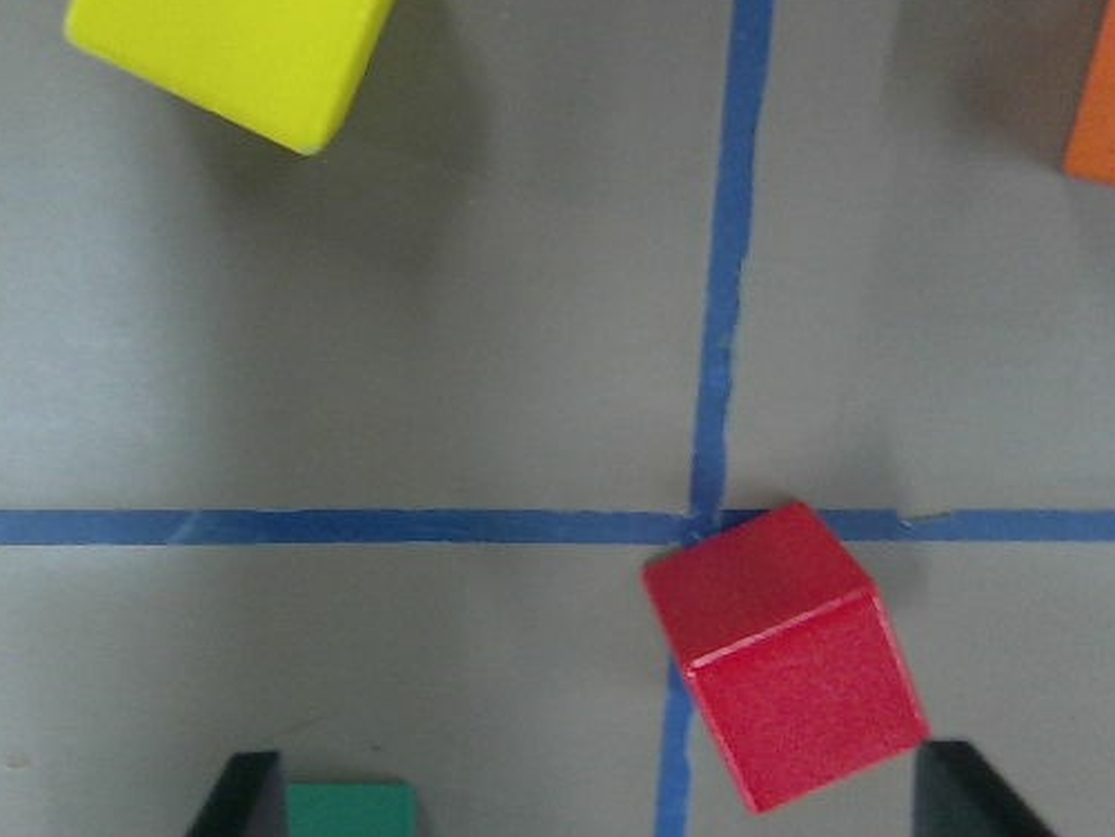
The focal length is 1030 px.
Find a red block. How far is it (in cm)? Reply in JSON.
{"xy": [775, 619], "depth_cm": 24.1}
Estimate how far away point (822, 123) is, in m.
0.250
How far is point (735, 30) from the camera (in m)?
0.242
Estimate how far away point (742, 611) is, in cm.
24.8
